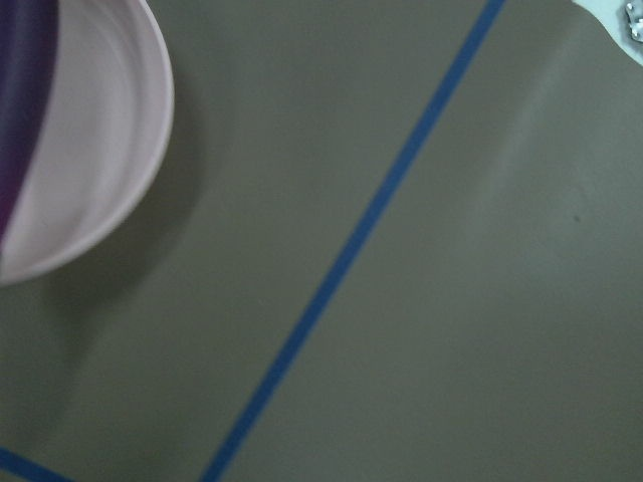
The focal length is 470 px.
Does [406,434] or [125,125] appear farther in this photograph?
[406,434]

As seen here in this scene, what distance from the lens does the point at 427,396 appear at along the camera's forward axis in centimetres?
28.5

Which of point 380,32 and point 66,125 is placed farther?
point 380,32

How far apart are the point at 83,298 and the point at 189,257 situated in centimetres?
6.1

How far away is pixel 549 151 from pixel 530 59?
0.193 ft

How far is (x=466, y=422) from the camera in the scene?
28.9 centimetres

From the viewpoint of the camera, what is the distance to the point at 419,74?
284 millimetres

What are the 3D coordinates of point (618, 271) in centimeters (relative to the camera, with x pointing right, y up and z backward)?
(19.4, -1.9, -30.3)

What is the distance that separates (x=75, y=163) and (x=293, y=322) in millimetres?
149

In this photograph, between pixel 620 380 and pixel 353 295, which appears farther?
pixel 620 380

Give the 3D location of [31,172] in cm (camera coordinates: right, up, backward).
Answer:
(-15.5, 3.8, -24.9)

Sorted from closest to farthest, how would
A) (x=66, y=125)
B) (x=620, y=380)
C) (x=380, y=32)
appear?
(x=66, y=125) < (x=380, y=32) < (x=620, y=380)

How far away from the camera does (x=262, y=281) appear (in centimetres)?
27.1

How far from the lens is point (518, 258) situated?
29.3 cm

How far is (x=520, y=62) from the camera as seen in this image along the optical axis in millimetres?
293

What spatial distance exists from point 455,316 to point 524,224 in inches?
2.89

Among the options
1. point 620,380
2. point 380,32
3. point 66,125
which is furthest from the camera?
point 620,380

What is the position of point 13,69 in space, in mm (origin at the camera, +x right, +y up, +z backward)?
(-141, 79, -212)

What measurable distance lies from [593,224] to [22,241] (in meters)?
0.336

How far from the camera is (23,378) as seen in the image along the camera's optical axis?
25.3cm

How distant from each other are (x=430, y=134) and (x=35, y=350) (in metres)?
0.257

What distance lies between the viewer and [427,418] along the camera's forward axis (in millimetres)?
285

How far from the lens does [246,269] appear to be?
0.885 ft
